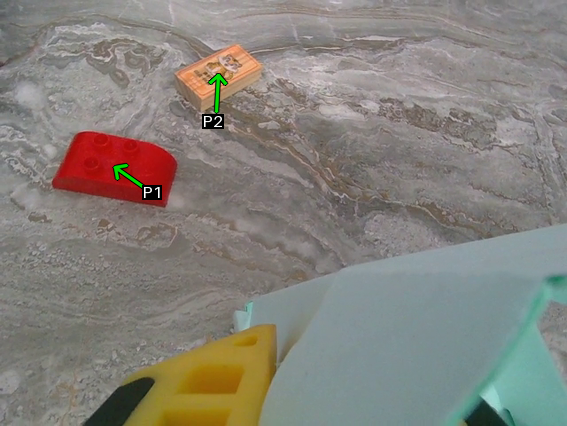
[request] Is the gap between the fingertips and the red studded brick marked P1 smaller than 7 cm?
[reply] No.
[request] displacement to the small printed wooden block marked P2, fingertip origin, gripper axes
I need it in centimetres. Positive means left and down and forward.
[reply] (+5.4, -5.3, +19.8)
